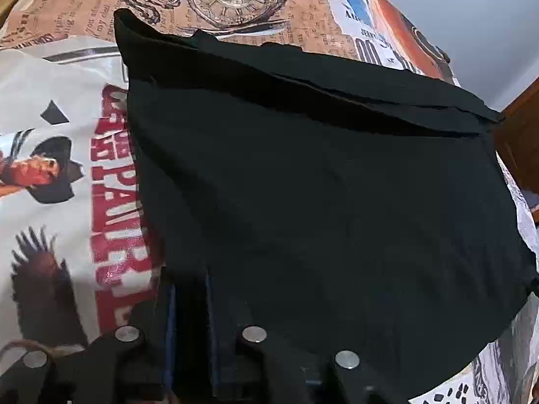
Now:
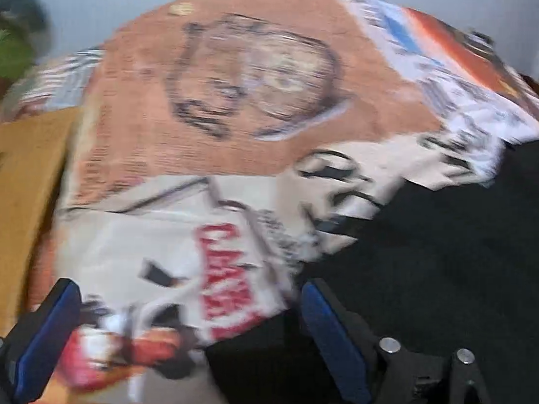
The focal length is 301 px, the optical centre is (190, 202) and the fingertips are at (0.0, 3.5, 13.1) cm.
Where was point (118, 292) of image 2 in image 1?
[15, 123]
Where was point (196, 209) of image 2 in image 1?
[107, 71]
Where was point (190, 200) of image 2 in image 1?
[106, 63]
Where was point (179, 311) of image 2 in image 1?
[64, 145]
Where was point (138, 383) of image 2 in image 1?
[10, 203]
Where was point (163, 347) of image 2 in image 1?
[41, 173]
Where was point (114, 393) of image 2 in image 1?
out of view
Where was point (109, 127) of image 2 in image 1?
out of view
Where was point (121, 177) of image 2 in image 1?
[48, 31]
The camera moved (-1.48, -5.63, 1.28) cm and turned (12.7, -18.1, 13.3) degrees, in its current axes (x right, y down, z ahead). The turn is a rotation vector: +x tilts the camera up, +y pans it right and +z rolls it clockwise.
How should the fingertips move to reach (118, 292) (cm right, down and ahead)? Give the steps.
In image 1: (15, 123)
Lens distortion: too large to triangulate
Estimated depth ≈ 21.6 cm
Right of the camera ≈ -5.4 cm
Down from the camera ≈ 6.9 cm
From the fingertips = (right, down, depth) - fingertips = (-5.4, 6.9, 21.6) - (0.0, 3.5, 13.1) = (-5.4, 3.4, 8.5) cm
Between the fingers? no
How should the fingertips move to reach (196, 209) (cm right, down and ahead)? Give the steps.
In image 1: (107, 71)
Lens distortion: too large to triangulate
Estimated depth ≈ 26.9 cm
Right of the camera = (x - centre x) * depth / focal length = (196 - 190) * 26.9 / 301 = 0.5 cm
Down from the camera = (y - centre y) * depth / focal length = (209 - 202) * 26.9 / 301 = 0.6 cm
From the fingertips = (right, down, depth) - fingertips = (0.5, 0.6, 26.9) - (0.0, 3.5, 13.1) = (0.5, -2.9, 13.8) cm
Between the fingers? no
